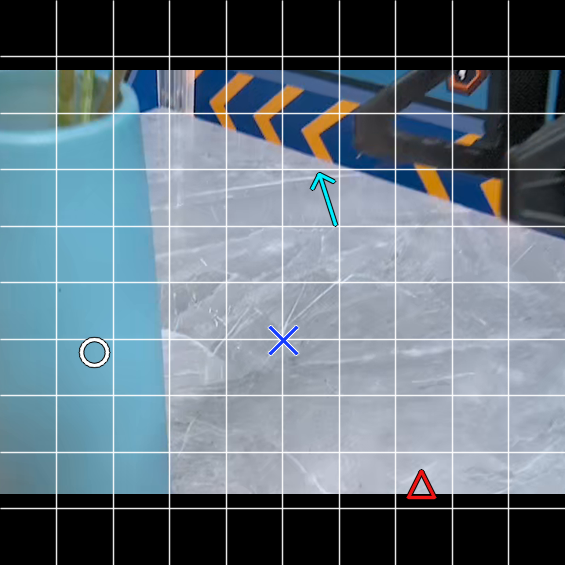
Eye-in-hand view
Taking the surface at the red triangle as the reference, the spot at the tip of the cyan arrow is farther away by 35.0 cm.
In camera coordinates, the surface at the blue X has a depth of 43.1 cm.
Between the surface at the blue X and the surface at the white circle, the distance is 25.9 cm.
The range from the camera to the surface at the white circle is 18.2 cm.
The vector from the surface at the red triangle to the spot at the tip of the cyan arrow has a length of 42.7 cm.
